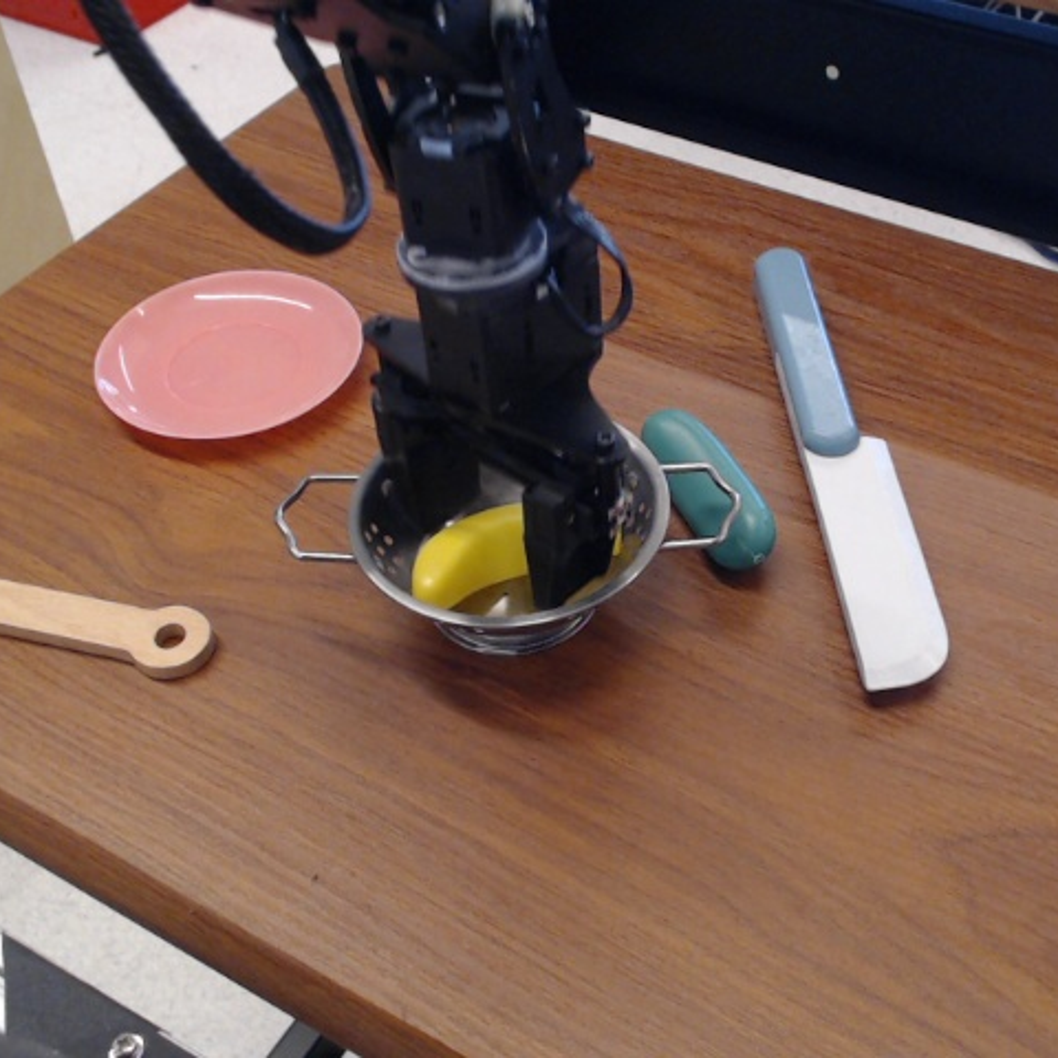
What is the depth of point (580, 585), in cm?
41.0
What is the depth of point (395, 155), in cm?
32.9
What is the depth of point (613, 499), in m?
0.37
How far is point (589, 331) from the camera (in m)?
0.39
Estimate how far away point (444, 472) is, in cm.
42.8
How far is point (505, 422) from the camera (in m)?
0.37
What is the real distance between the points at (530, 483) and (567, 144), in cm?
9.7
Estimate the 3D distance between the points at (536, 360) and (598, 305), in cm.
2.6
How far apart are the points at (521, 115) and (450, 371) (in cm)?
8.3
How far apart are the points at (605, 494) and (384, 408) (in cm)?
8.0
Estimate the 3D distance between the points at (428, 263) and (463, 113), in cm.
3.9
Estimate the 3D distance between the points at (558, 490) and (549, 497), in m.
0.003
